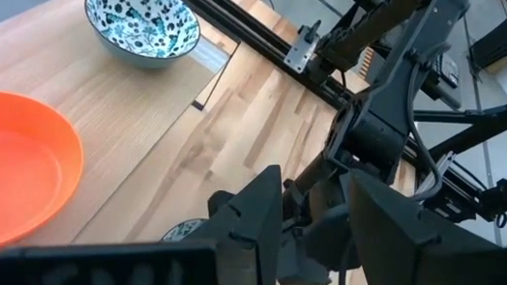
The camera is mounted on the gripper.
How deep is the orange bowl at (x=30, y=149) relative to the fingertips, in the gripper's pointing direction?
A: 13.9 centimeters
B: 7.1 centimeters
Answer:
A
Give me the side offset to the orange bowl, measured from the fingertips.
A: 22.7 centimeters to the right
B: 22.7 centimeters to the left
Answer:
B
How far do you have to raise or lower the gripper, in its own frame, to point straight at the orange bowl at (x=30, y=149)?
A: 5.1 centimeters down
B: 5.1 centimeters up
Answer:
A
